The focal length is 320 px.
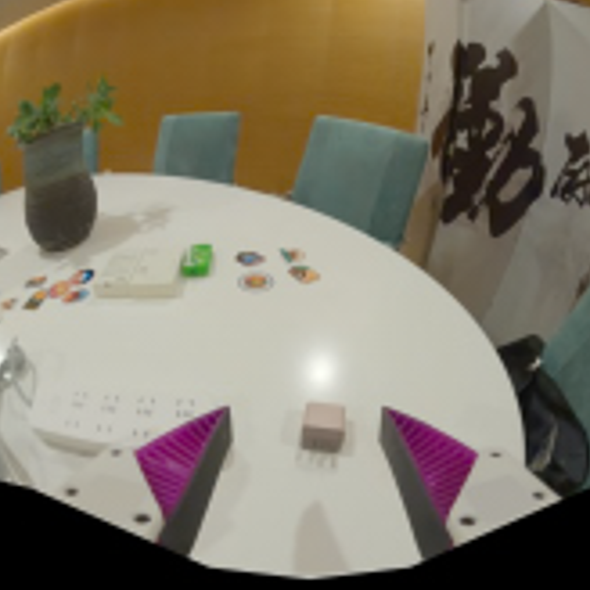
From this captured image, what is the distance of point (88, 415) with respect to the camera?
251mm

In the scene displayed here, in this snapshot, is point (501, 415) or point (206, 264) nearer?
point (501, 415)

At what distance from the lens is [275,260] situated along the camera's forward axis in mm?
575

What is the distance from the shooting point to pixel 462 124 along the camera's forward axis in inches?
34.64

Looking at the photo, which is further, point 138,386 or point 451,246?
point 451,246

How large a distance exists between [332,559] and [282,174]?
261.7 centimetres

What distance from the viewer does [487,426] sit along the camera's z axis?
0.30 metres

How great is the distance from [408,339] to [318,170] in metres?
0.91

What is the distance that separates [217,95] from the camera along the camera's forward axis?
2228 millimetres

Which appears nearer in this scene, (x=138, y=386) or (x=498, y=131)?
(x=138, y=386)

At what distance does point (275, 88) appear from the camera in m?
2.10

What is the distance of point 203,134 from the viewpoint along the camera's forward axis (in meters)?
1.31

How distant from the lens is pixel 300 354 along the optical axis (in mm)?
392

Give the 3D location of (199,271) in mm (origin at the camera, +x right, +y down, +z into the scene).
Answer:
(-161, -39, 513)

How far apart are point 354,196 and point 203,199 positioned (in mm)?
525

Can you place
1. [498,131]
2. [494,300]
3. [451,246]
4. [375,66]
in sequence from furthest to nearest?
[375,66], [494,300], [451,246], [498,131]

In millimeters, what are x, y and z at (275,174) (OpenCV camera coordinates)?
(-173, -1013, 2517)

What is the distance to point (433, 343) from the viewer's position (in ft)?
1.37

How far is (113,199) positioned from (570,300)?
5.297 feet

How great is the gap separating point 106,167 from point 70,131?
2.93 m

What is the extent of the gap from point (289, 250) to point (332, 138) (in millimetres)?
704

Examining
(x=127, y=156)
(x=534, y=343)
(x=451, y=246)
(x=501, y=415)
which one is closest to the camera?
(x=501, y=415)

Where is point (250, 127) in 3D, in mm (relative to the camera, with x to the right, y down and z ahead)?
(-386, -1384, 2336)
